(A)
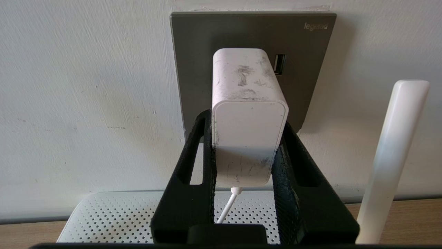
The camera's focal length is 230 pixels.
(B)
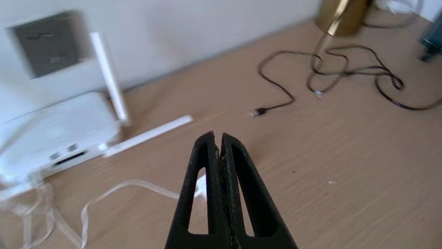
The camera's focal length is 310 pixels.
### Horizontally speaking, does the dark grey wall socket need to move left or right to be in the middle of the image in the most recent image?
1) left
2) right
2

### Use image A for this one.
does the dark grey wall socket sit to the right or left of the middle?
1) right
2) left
1

